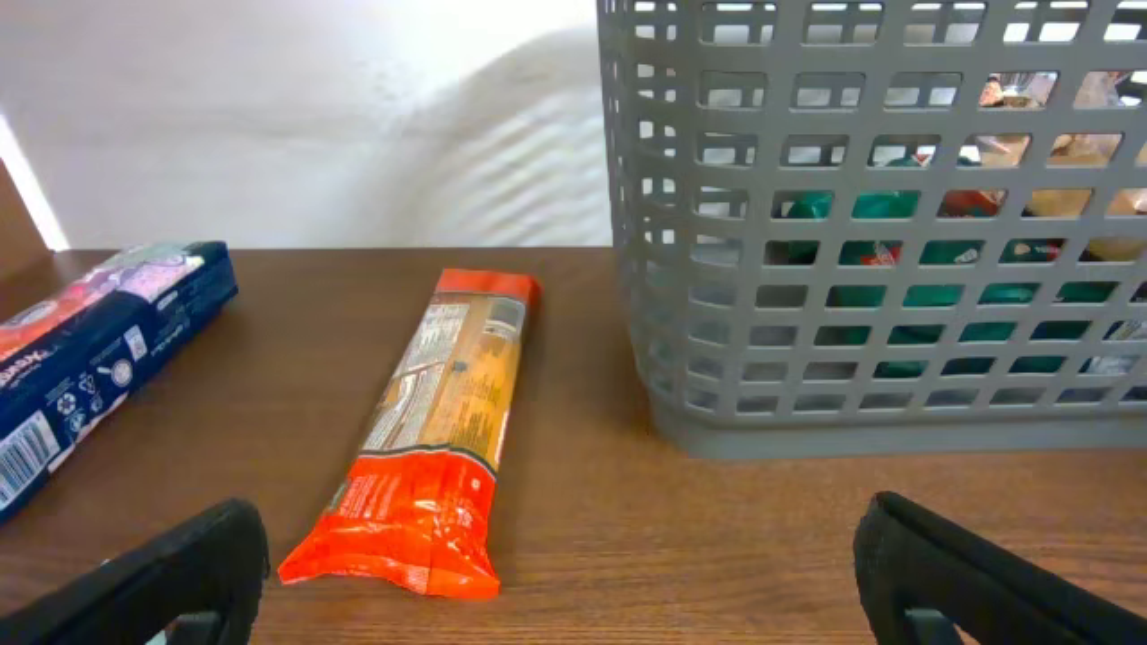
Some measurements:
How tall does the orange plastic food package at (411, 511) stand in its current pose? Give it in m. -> 0.04m
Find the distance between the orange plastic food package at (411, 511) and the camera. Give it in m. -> 0.27m
